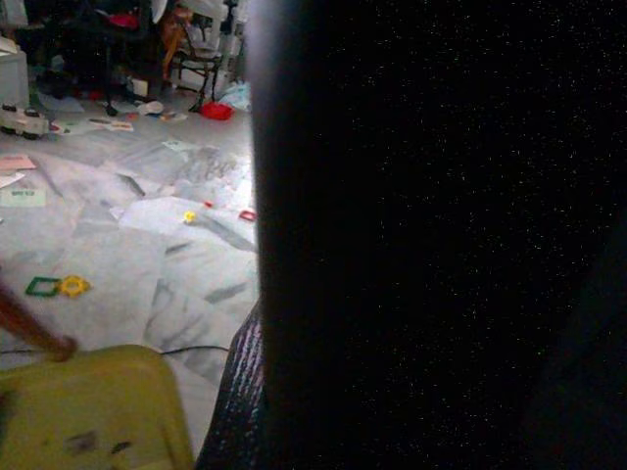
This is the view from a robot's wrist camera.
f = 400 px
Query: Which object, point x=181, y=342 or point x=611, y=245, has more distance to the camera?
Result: Point x=181, y=342.
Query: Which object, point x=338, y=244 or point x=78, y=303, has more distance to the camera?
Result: Point x=78, y=303.
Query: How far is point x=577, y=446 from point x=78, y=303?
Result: 119.2 cm.
